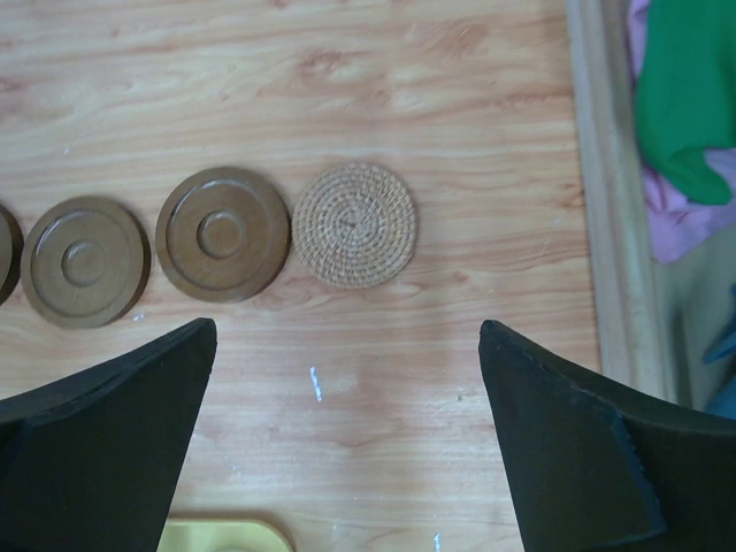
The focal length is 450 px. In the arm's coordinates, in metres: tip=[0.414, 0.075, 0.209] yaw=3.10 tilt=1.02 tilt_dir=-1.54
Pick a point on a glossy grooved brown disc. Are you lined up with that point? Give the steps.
Glossy grooved brown disc: at (223, 223)
Where the gripper would land if it went straight down: (383, 335)
Error right in the image ≈ -0.127 m
Error up in the image ≈ 0.088 m
Image right, in the arm's axes = (cos(yaw), sin(yaw)) = (cos(3.10), sin(3.10)) = (-0.999, 0.042)
Image up, in the arm's axes = (-sin(yaw), cos(yaw)) = (-0.042, -0.999)
Move = error right · image right + error up · image up = -0.127 · (-0.999, 0.042) + 0.088 · (-0.042, -0.999) = (0.123, -0.093) m
Goal = tip + move = (0.414, 0.075) + (0.123, -0.093) = (0.537, -0.018) m
Distance to move = √(0.123² + (-0.093)²) = 0.154 m
Lined up (within 0.02 m)? 0.154 ≥ 0.02, so no
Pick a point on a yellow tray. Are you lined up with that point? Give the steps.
Yellow tray: at (185, 535)
Where the gripper would land if it went straight down: (383, 335)
Error right in the image ≈ -0.150 m
Error up in the image ≈ -0.151 m
Image right, in the arm's axes = (cos(yaw), sin(yaw)) = (cos(3.10), sin(3.10)) = (-0.999, 0.042)
Image up, in the arm's axes = (-sin(yaw), cos(yaw)) = (-0.042, -0.999)
Move = error right · image right + error up · image up = -0.150 · (-0.999, 0.042) + (-0.151) · (-0.042, -0.999) = (0.156, 0.145) m
Goal = tip + move = (0.414, 0.075) + (0.156, 0.145) = (0.570, 0.220) m
Distance to move = √(0.156² + 0.145²) = 0.213 m
Lined up (within 0.02 m)? 0.213 ≥ 0.02, so no
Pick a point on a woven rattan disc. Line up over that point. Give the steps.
Woven rattan disc: at (353, 224)
Where the gripper would land if it went straight down: (383, 335)
Error right in the image ≈ -0.023 m
Error up in the image ≈ 0.085 m
Image right, in the arm's axes = (cos(yaw), sin(yaw)) = (cos(3.10), sin(3.10)) = (-0.999, 0.042)
Image up, in the arm's axes = (-sin(yaw), cos(yaw)) = (-0.042, -0.999)
Move = error right · image right + error up · image up = -0.023 · (-0.999, 0.042) + 0.085 · (-0.042, -0.999) = (0.019, -0.086) m
Goal = tip + move = (0.414, 0.075) + (0.019, -0.086) = (0.433, -0.011) m
Distance to move = √(0.019² + (-0.086)²) = 0.088 m
Lined up before the move (within 0.02 m)? 0.088 ≥ 0.02, so no
